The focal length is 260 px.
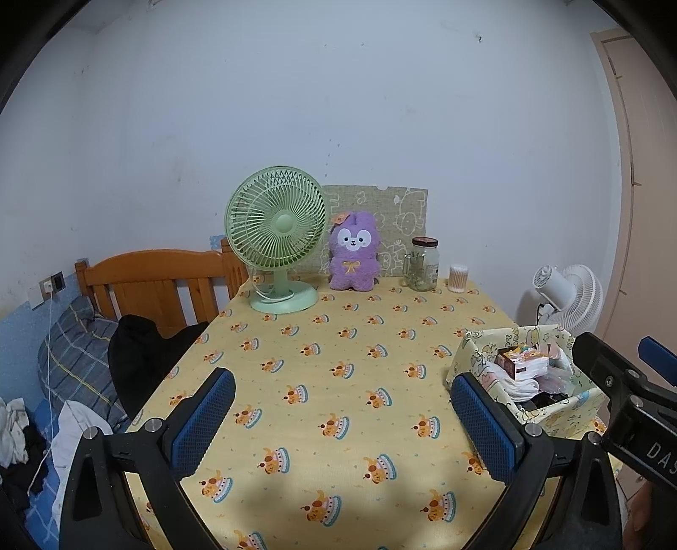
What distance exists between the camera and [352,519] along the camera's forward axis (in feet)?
0.601

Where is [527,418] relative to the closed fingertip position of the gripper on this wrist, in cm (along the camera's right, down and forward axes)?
(16.8, 7.6, 4.2)

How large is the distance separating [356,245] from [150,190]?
759mm

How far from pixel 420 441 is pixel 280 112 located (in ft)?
2.773

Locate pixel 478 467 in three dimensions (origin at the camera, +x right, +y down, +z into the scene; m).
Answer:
(0.158, 0.197, 0.222)

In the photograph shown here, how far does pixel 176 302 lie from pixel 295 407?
0.759m

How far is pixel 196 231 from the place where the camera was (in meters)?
0.753

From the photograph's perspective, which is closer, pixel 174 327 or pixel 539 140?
pixel 539 140

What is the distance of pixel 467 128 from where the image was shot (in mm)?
623

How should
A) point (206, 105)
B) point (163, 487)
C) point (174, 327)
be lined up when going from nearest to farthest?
point (163, 487) < point (206, 105) < point (174, 327)

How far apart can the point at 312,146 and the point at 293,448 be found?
0.731 meters

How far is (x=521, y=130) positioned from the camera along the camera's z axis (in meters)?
0.600

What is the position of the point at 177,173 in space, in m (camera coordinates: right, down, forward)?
(-0.549, -0.409, 0.673)

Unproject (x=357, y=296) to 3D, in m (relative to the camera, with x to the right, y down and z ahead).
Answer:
(0.041, 0.002, 0.679)

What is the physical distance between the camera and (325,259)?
0.801 metres

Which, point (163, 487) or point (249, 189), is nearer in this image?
point (163, 487)

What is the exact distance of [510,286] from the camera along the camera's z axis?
824 mm

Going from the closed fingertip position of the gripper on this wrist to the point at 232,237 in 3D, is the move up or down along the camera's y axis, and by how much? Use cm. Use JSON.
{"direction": "up", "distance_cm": 14.8}

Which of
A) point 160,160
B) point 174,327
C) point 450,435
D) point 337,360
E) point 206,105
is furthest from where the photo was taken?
point 174,327

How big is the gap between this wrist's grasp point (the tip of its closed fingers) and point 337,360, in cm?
31.0

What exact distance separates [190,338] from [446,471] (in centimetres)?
95.0

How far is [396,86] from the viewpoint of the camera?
58.0 cm

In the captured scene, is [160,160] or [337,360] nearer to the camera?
[337,360]

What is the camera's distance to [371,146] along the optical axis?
66.5 centimetres

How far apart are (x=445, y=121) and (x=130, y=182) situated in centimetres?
111.8

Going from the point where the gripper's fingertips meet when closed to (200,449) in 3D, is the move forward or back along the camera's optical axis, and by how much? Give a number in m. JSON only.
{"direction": "back", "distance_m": 0.061}

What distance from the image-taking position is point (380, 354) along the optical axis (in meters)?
0.447
